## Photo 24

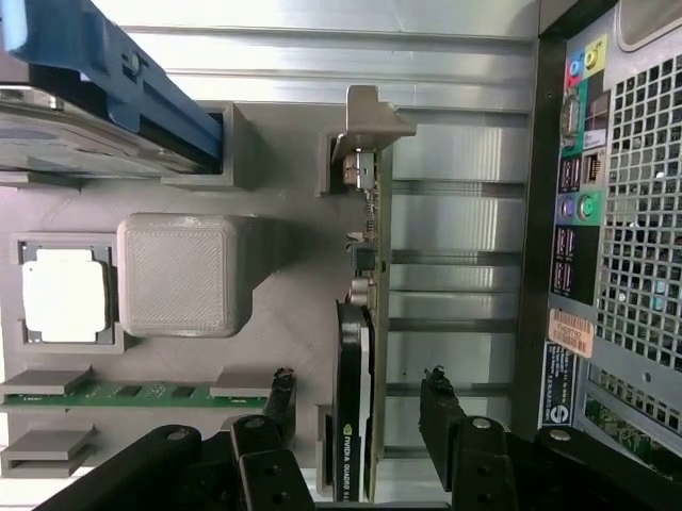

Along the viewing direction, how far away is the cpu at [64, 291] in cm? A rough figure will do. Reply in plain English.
Somewhere near 22 centimetres.
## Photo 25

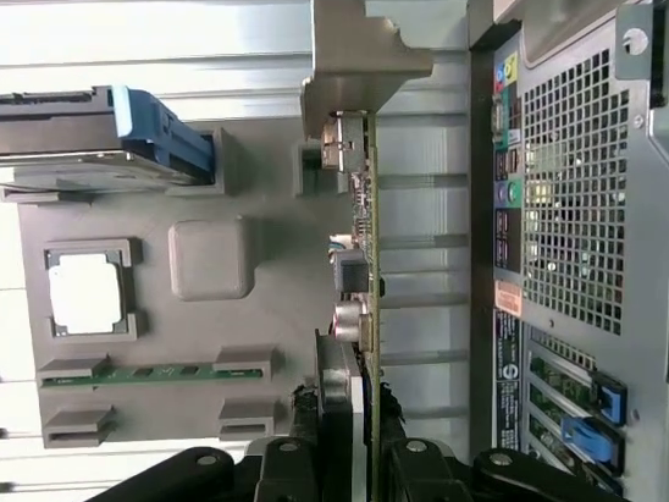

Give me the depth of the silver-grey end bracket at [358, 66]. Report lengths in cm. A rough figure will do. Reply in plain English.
Somewhere near 11 centimetres.
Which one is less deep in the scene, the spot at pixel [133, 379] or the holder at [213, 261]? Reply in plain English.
The nearer one is the holder at [213, 261].
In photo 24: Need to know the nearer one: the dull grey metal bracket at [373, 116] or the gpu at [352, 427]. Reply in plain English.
The closer one is the dull grey metal bracket.
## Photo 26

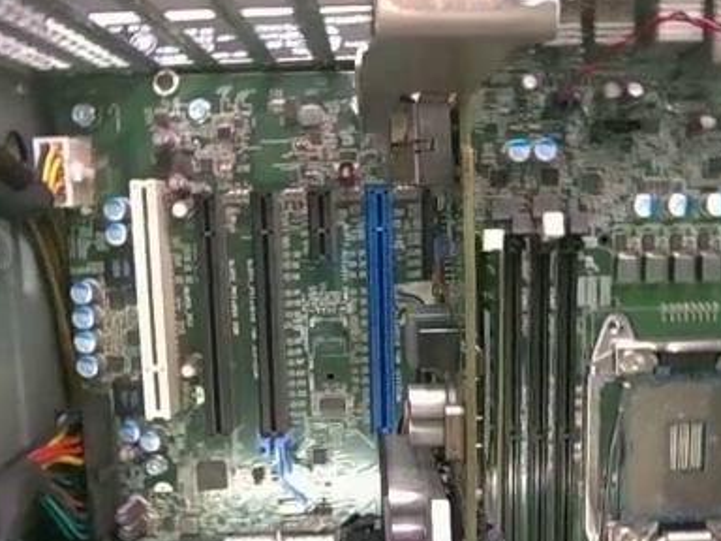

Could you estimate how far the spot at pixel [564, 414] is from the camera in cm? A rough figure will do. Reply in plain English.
Roughly 27 centimetres.
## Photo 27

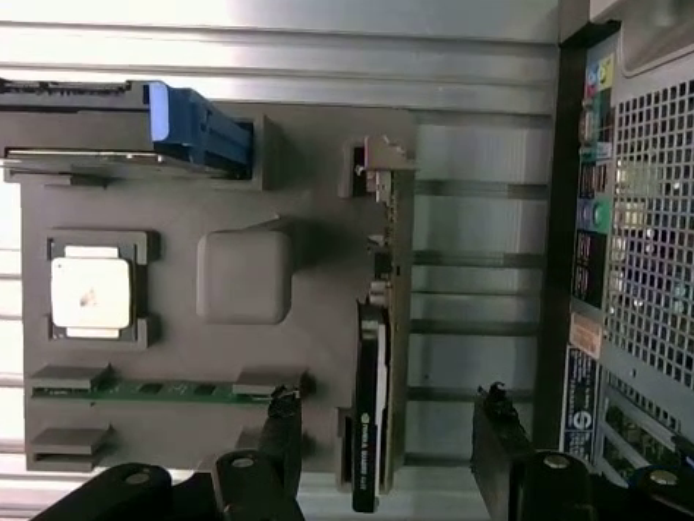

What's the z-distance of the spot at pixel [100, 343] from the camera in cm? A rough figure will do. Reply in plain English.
Roughly 32 centimetres.
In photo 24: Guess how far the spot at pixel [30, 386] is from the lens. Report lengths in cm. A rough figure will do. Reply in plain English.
Roughly 21 centimetres from the viewpoint.
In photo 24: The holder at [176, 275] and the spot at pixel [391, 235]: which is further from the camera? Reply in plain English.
The more distant is the spot at pixel [391, 235].
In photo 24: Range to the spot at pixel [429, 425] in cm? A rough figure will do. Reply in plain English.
Maybe 13 centimetres.
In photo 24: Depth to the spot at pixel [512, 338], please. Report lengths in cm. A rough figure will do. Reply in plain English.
That's 24 centimetres.
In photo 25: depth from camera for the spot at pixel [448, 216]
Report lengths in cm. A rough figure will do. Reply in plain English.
Roughly 32 centimetres.
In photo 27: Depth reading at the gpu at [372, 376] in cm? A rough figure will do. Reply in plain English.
Maybe 25 centimetres.
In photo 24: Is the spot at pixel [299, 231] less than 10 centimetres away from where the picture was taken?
No
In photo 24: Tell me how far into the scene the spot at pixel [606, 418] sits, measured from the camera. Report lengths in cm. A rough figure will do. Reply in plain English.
21 centimetres or so.
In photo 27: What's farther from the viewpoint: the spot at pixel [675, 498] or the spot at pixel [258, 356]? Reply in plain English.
The spot at pixel [258, 356] is further away.
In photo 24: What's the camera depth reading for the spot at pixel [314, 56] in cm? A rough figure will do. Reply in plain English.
Depth: 23 centimetres.
